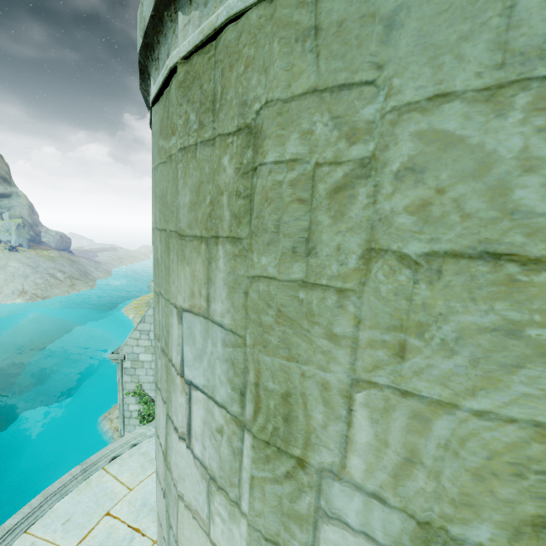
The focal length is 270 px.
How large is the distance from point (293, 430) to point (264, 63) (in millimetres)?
1284

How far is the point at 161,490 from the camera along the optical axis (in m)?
2.03

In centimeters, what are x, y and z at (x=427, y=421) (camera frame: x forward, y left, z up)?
(76, -43, -41)

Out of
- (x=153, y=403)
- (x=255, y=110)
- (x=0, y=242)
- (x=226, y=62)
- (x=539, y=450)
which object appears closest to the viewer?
(x=539, y=450)

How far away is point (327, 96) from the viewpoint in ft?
2.63

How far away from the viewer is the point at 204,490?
1401 mm

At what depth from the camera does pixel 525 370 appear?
0.65m

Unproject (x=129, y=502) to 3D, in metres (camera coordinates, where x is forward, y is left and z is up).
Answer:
(6.63, 3.49, -5.56)

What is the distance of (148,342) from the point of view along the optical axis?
10.2 meters

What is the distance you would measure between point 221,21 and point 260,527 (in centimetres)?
199

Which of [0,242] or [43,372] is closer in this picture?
[43,372]

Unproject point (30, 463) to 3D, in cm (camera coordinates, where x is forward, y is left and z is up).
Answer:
(1410, 1254, -985)

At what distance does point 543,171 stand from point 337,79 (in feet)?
1.82

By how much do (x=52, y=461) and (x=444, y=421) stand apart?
20.1 m

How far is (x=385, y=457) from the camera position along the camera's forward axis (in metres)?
0.83

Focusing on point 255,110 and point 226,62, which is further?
point 226,62

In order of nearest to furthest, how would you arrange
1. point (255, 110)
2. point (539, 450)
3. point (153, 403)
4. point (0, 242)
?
point (539, 450) < point (255, 110) < point (153, 403) < point (0, 242)

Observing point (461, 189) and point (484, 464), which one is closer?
point (461, 189)

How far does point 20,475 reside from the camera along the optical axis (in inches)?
537

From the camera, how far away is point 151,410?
1044 centimetres

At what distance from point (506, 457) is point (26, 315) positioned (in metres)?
48.8

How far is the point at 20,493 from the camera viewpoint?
1276cm

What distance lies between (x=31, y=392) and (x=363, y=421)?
3205cm
